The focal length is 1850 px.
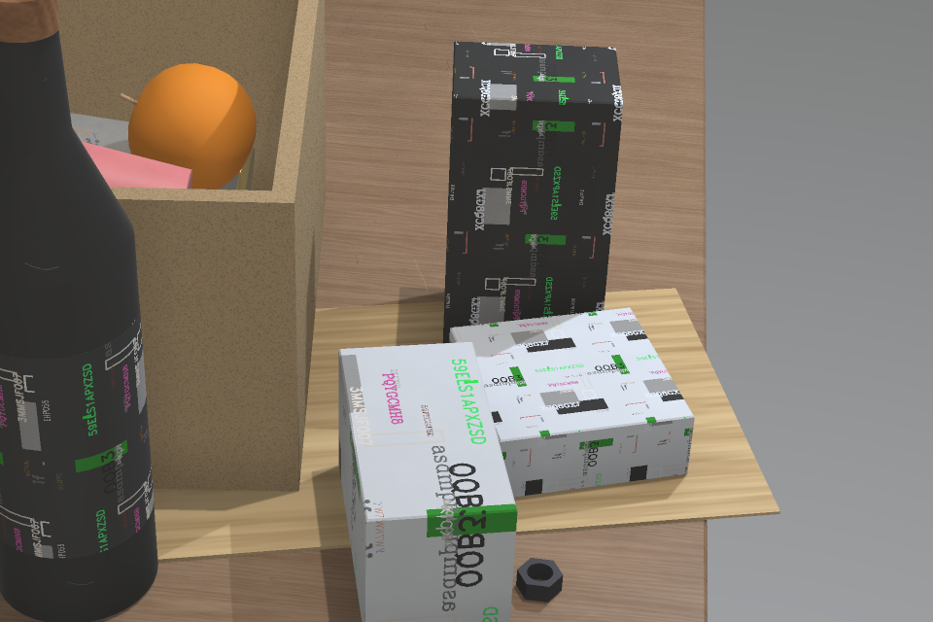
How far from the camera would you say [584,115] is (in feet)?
3.16

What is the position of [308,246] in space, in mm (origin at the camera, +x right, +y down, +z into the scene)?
(-84, -35, 986)

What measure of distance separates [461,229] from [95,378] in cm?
27.6

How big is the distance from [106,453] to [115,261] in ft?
0.31

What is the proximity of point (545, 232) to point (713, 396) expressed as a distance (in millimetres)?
132

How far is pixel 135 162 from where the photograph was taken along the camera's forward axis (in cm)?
95.5

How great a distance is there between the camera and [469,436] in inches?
33.99

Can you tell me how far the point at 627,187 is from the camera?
1221 mm

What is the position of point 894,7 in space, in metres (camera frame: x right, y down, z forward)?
(0.787, -0.559, 3.393)

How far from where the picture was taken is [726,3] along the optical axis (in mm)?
3380

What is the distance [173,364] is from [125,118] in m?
0.30

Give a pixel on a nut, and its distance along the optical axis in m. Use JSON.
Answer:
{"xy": [539, 572], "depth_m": 0.893}

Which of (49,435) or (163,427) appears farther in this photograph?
(163,427)

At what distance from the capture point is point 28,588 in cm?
84.7

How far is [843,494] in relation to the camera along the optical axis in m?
2.20

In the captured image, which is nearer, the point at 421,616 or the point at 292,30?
the point at 421,616

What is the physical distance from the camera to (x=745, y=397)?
2.35m

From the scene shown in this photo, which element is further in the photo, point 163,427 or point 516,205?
point 516,205
